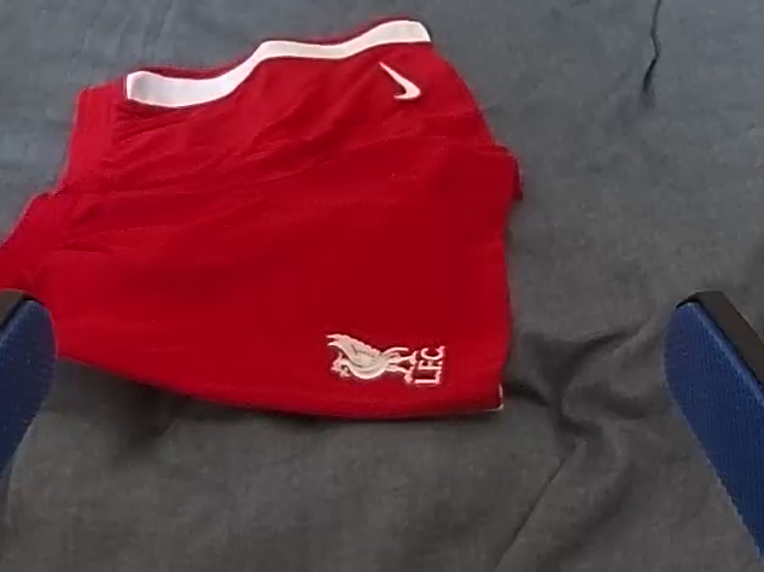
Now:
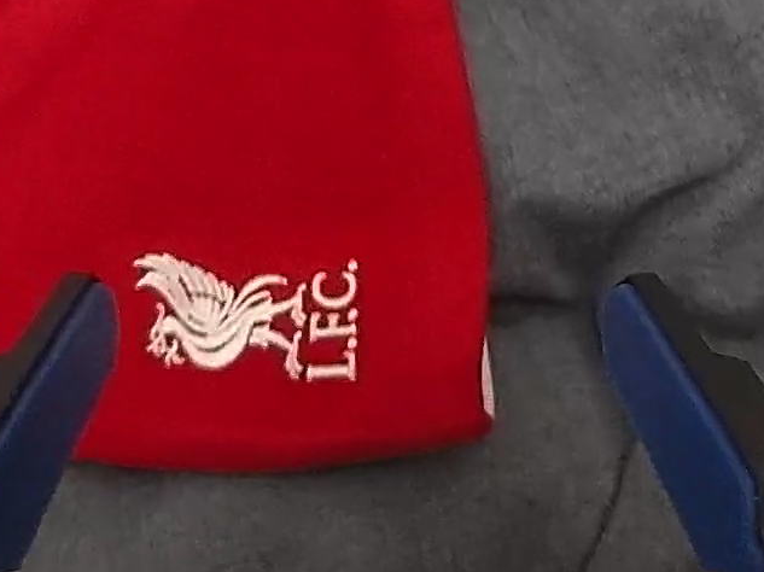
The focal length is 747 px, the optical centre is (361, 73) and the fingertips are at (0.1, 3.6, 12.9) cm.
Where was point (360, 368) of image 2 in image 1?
[442, 381]
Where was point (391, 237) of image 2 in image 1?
[462, 339]
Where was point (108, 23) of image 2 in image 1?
[325, 231]
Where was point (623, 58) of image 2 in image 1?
[587, 284]
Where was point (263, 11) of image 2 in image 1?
[410, 240]
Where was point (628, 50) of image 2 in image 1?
[590, 280]
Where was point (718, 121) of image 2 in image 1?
[630, 310]
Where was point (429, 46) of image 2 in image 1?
[490, 270]
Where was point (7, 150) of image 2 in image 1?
[256, 280]
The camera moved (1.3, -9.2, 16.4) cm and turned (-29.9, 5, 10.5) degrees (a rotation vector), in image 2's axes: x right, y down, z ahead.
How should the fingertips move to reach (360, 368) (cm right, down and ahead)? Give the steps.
Match in image 1: (442, 381)
Lens distortion: large, but it mostly cancels out here
With the camera's turn undone = (442, 381) rotated by (29.9, -5, -10.5) degrees = (388, -37)
Parallax in y = -37 - 368 = -405 px
Pixels from centre = -37 - 73 = -110 px
Depth = (focal length × move down - pixels from centre × move ahead) / parallax = (747 × (-9.2) - (-110) × 16.4) / (-405) = (-6872.4 - (-1804)) / (-405) = -5068.4 / (-405) = 12.5 cm
Right of the camera ≈ 0.0 cm
Down from the camera ≈ 5.2 cm
Offset = (right, down, depth) - fingertips = (0.0, 5.2, 12.5) - (0.1, 3.6, 12.9) = (-0.1, 1.6, -0.4) cm
Between the fingers? maybe
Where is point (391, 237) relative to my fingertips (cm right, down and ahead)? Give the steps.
Match in image 1: (462, 339)
Lens distortion: small
With the camera's turn undone = (462, 339) rotated by (29.9, -5, -10.5) degrees = (402, -77)
Parallax in y = -77 - 237 = -314 px
Pixels from centre = -77 - 73 = -150 px
Depth = (focal length × move down - pixels from centre × move ahead) / parallax = (747 × (-9.2) - (-150) × 16.4) / (-314) = (-6872.4 - (-2460)) / (-314) = -4412.4 / (-314) = 14.1 cm
Right of the camera = (x - centre x) × depth / focal length = (391 - 361) × 14.1 / 747 = 0.6 cm
Down from the camera = (y - centre y) × depth / focal length = (237 - 73) × 14.1 / 747 = 3.1 cm
Offset = (right, down, depth) - fingertips = (0.6, 3.1, 14.1) - (0.1, 3.6, 12.9) = (0.5, -0.5, 1.2) cm
Between the fingers? maybe
